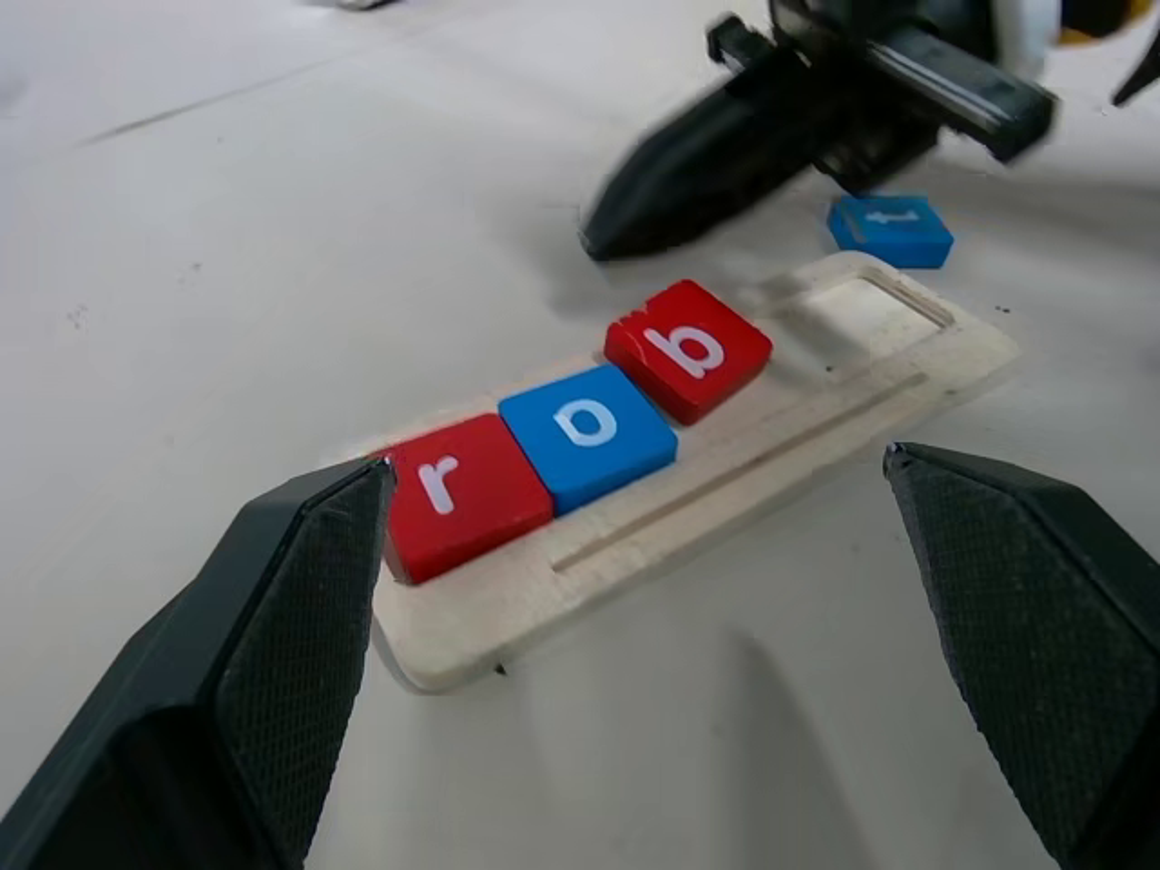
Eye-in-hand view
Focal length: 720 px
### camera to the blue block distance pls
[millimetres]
216 mm.

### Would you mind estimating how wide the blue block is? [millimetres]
35 mm.

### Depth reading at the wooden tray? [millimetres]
174 mm.

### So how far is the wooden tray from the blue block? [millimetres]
72 mm.

